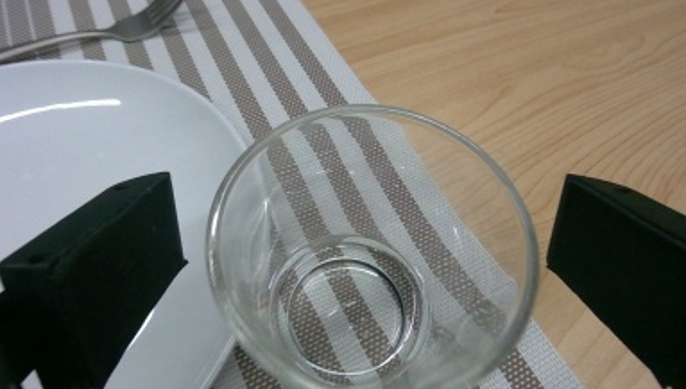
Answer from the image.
> depth from camera for the point at x=160, y=51
239 mm.
> If I'm looking through this camera, how far away is the point at x=42, y=72?
I'd say 199 mm.
> How much farther from the camera is the point at x=222, y=83 than the point at x=373, y=361?
Estimated 75 mm.
> Do you think the point at x=273, y=384 or the point at x=541, y=302 is closer to the camera?
It's the point at x=273, y=384.
> Quick one: depth of the point at x=414, y=337?
Close to 154 mm.
